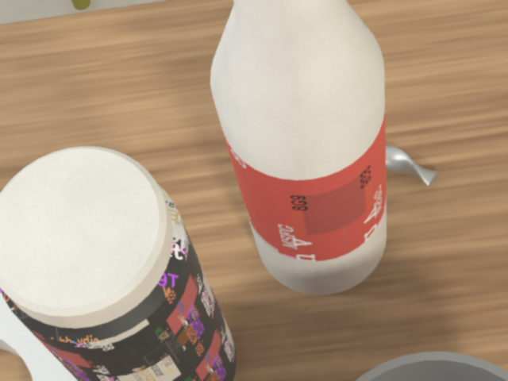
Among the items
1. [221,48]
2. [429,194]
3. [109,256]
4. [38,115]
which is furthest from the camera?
[38,115]

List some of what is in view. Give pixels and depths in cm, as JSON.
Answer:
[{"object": "jar", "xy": [109, 272], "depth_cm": 31.9}]

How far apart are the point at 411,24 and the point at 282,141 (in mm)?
207

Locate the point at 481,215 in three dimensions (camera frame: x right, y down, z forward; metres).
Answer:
(0.104, 0.011, 0.478)

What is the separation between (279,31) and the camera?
312 millimetres

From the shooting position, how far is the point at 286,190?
14.83 inches

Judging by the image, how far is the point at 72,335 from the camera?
1.087ft

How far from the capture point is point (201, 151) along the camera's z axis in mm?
510

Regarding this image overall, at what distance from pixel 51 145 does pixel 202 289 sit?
178 mm

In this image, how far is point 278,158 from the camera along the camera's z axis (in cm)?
35.5

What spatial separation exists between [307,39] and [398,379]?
0.127m

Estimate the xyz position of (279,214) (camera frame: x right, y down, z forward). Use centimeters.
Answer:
(1.0, 0.9, 39.9)

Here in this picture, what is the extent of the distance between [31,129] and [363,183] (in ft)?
0.682

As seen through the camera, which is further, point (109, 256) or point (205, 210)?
point (205, 210)

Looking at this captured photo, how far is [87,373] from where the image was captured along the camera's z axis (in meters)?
0.366

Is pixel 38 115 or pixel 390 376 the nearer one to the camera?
pixel 390 376

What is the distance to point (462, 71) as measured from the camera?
0.513 meters

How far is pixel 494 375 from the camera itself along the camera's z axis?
0.355 meters
